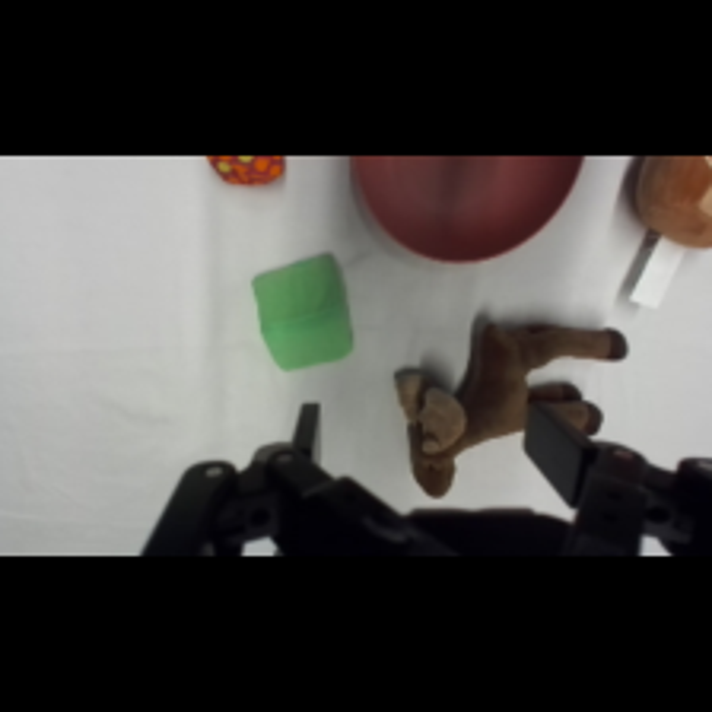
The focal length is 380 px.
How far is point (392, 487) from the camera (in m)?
0.449
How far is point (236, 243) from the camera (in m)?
0.365
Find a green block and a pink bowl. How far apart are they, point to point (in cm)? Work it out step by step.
Green block: pixel (303, 313), depth ≈ 34.2 cm
Pink bowl: pixel (465, 205), depth ≈ 35.1 cm
Offset in the image plane ≈ 17.8 cm
Depth offset = 35.1 - 34.2 = 0.9 cm
Total distance = sqrt(offset in the image plane^2 + depth offset^2) = sqrt(17.8^2 + 0.9^2) = 17.8 cm
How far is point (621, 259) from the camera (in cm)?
37.1
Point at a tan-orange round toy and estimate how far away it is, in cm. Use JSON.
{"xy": [681, 192], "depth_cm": 29.1}
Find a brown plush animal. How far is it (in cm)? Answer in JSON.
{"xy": [500, 392], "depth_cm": 35.9}
